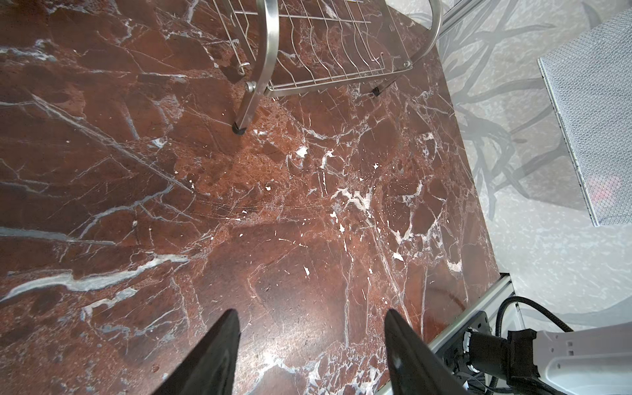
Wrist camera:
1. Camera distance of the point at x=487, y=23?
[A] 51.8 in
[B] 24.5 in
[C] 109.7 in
B
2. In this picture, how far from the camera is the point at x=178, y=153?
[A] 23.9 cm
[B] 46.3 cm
A
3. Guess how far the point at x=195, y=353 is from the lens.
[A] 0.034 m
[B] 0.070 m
B
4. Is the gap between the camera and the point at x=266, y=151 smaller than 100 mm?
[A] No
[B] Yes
A
